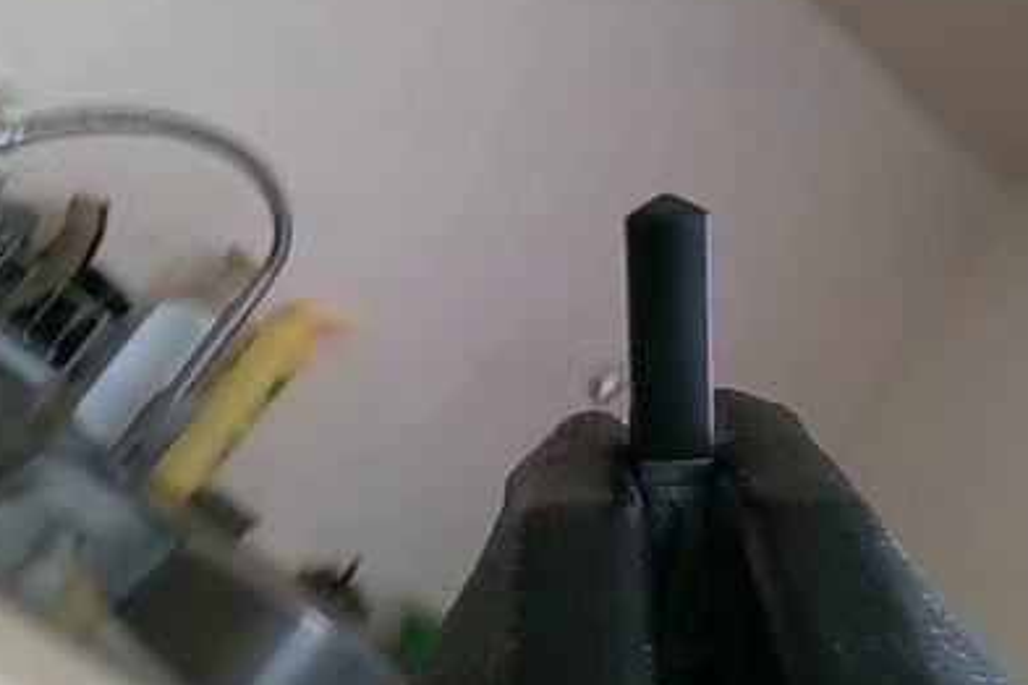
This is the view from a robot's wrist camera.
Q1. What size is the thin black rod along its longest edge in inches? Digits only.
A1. 0.8

